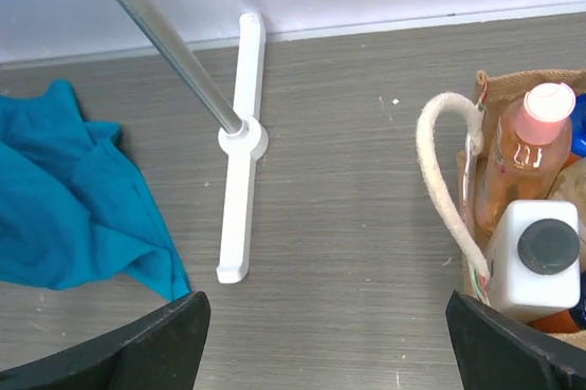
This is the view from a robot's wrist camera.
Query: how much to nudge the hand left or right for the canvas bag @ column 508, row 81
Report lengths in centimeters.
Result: Right 14 centimeters
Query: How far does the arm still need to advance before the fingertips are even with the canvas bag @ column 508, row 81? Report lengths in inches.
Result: 9 inches
